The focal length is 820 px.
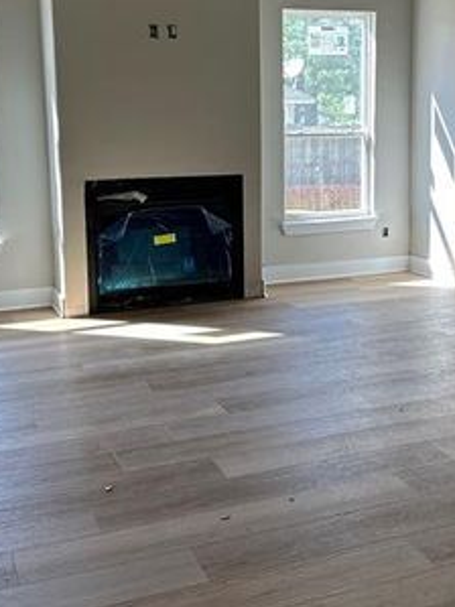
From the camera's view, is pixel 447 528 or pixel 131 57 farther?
pixel 131 57

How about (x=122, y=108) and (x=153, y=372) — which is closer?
(x=153, y=372)

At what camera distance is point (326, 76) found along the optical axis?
655cm

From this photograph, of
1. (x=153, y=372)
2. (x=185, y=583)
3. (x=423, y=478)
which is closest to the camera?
(x=185, y=583)

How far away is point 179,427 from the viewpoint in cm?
381

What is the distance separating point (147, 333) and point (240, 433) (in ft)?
5.76

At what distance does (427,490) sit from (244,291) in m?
3.23

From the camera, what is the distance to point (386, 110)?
22.1ft

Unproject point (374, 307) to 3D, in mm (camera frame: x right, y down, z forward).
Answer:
(1054, 25, 5846)

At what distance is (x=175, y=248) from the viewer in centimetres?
595

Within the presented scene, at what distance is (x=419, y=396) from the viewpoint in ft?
13.4

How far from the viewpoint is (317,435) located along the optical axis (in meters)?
3.66

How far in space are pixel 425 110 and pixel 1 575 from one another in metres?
5.17

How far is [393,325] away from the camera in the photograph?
17.6 feet

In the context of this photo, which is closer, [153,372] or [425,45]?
[153,372]

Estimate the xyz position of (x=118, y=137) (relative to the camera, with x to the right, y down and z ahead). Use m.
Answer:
(-0.75, -1.15, 5.61)

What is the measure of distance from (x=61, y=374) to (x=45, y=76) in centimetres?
233

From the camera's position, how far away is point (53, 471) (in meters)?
3.40

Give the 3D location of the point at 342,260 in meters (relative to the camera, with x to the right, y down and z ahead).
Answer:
(0.97, -0.36, 6.90)

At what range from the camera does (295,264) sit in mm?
6769

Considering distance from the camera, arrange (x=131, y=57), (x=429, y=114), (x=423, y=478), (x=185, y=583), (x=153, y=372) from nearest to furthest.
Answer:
(x=185, y=583), (x=423, y=478), (x=153, y=372), (x=131, y=57), (x=429, y=114)

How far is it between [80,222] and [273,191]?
1.68 m

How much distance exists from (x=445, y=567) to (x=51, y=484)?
4.98 feet
